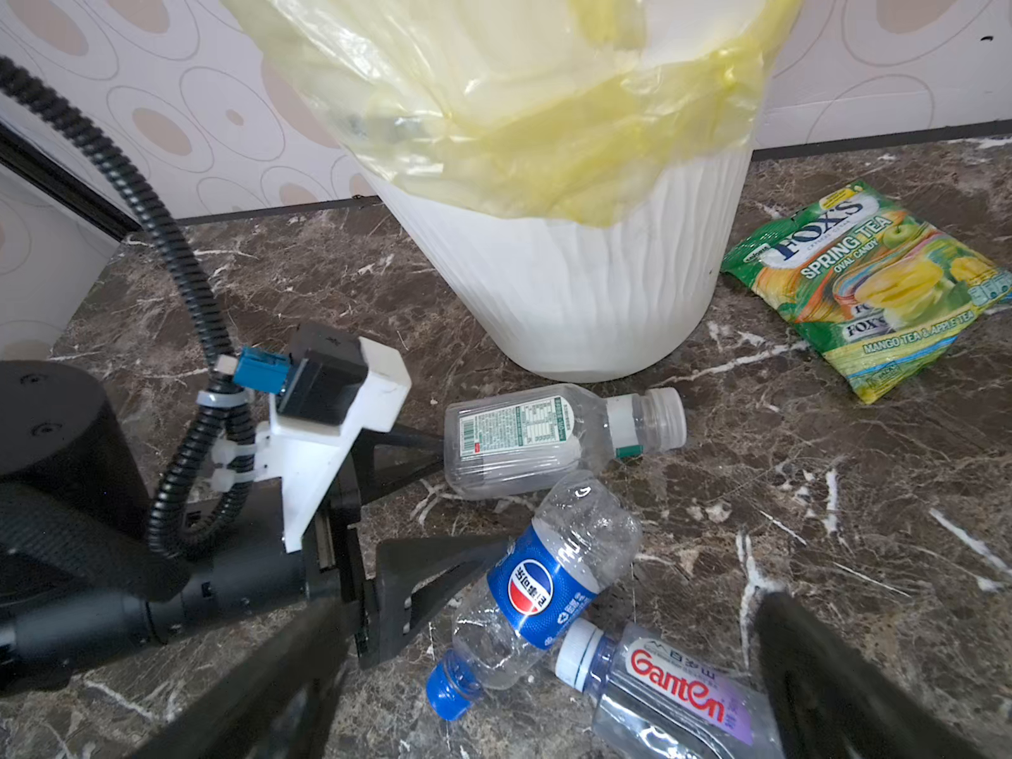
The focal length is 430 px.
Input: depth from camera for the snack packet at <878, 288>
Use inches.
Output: 11.5 inches
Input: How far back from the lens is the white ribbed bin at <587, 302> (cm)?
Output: 24.4 centimeters
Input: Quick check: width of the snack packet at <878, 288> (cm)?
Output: 14.1 centimeters
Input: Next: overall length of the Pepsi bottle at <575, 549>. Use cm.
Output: 14.8 centimeters
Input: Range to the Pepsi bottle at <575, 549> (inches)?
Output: 9.3 inches
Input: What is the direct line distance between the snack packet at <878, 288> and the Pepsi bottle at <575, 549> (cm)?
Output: 26.4 centimeters
